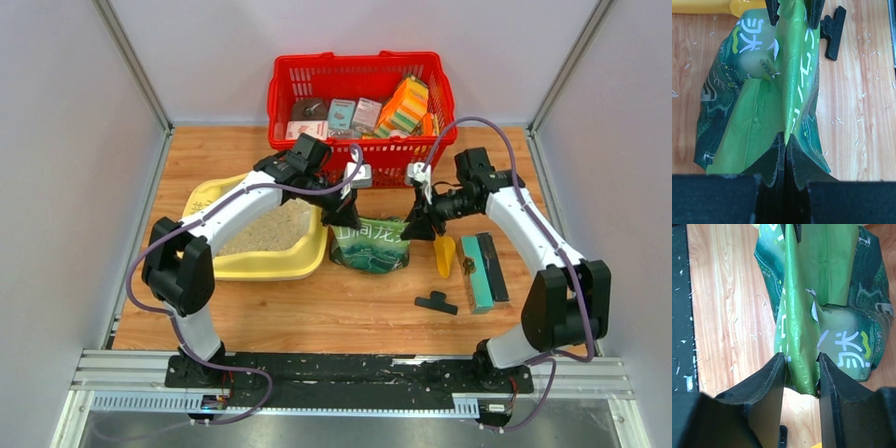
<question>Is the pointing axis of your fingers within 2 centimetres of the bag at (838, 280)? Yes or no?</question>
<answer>no</answer>
